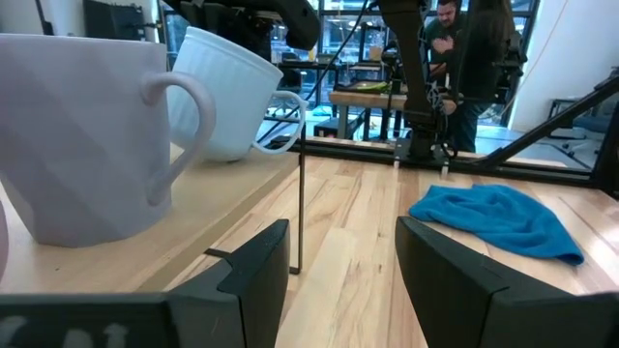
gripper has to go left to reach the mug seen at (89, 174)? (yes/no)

Yes.

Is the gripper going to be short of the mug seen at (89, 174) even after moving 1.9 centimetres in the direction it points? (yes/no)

Yes.

